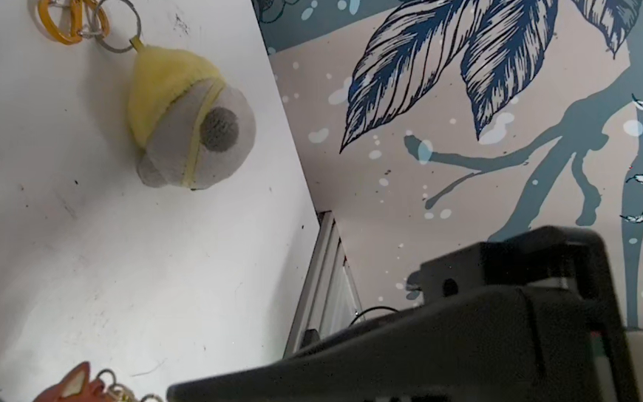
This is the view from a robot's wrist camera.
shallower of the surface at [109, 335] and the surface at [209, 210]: the surface at [109, 335]
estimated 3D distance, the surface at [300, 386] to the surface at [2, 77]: 17.7 centimeters
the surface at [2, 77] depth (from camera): 19.4 centimeters
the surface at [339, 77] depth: 63.5 centimeters
